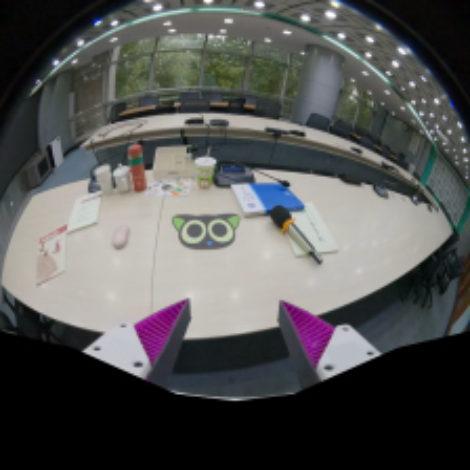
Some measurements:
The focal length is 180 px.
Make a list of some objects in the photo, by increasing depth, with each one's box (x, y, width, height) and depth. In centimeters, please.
pink computer mouse: [111, 225, 19, 25], 54.0 cm
white paper sheet: [67, 191, 34, 42], 60.4 cm
red bottle: [128, 145, 19, 48], 62.6 cm
white cup: [94, 164, 19, 31], 62.6 cm
cat face mouse pad: [172, 214, 67, 36], 64.1 cm
black microphone: [271, 206, 52, 58], 65.0 cm
white cup: [113, 164, 17, 29], 66.3 cm
white cup: [195, 157, 21, 32], 72.0 cm
white paper sheet: [290, 201, 48, 55], 72.4 cm
blue book: [231, 183, 73, 33], 78.0 cm
colorful sticker sheet: [145, 178, 46, 19], 80.3 cm

